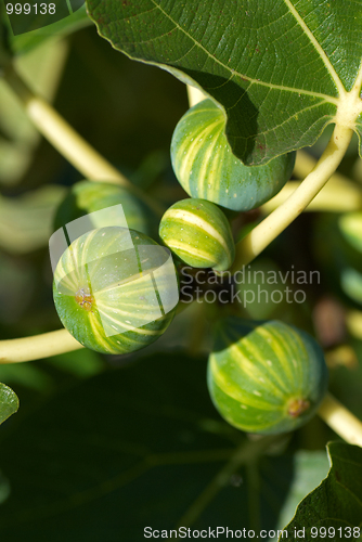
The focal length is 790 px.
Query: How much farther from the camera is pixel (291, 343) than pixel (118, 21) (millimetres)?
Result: 34 millimetres
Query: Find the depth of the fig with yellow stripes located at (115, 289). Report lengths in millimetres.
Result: 208 millimetres
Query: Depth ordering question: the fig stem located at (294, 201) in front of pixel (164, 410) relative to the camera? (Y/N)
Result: Y
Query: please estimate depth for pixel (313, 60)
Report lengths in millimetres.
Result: 243 millimetres
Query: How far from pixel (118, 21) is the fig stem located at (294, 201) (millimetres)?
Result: 70 millimetres
